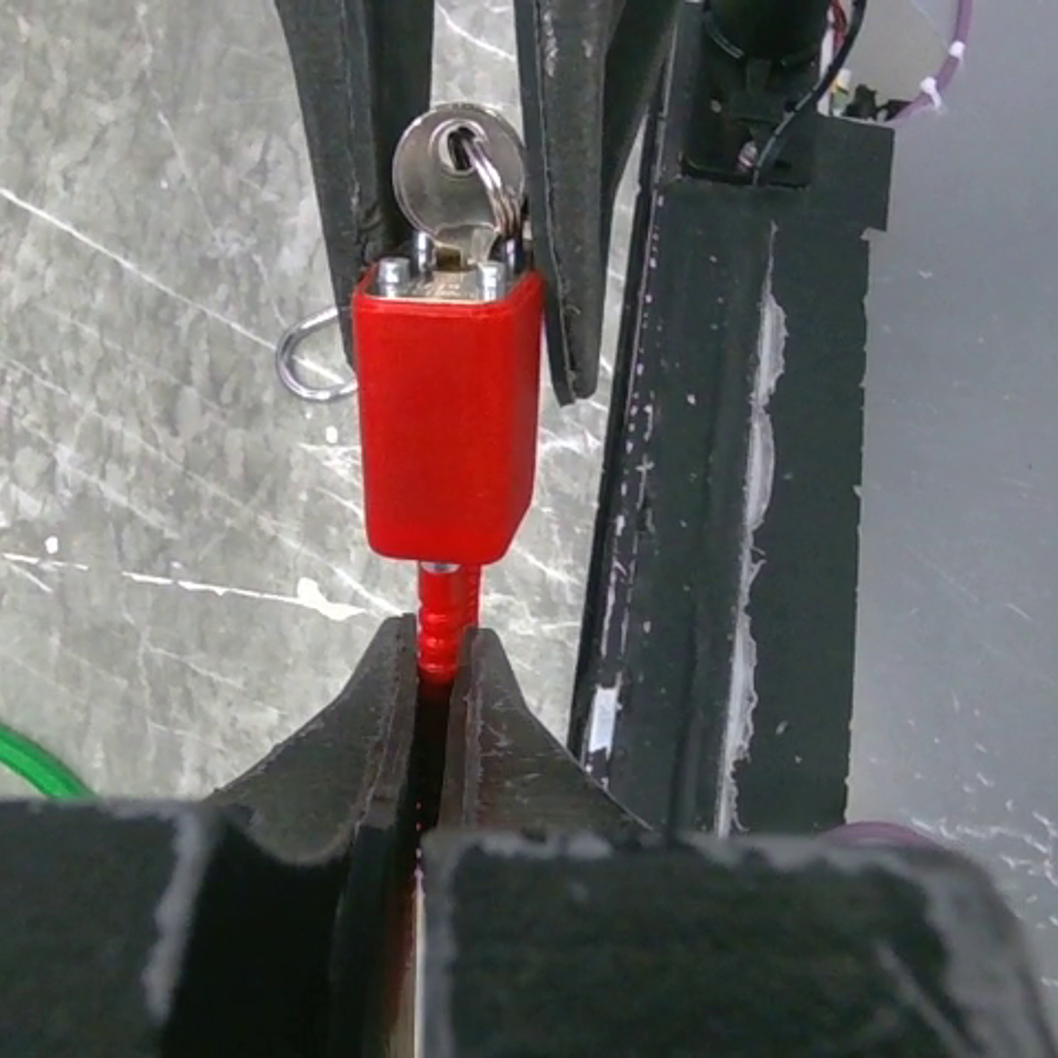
Not the pixel distance, the real one: how far is the red lock located at (444, 351) from the silver key located at (457, 164)? I need it in centimeters. Spell it out.

Two centimetres.

Is the silver key more than 3 centimetres wide, edge to edge?

No.

